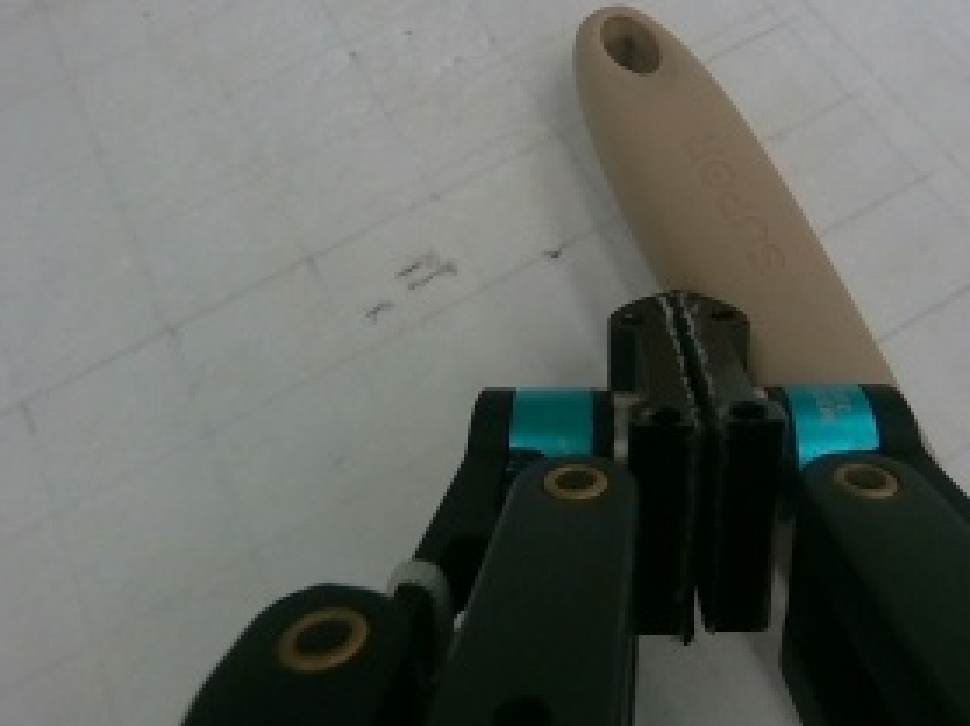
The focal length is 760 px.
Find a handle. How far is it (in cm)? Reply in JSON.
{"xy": [710, 158], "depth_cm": 10.0}
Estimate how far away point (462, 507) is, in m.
0.07
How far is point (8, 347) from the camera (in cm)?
12.0
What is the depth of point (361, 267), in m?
0.12
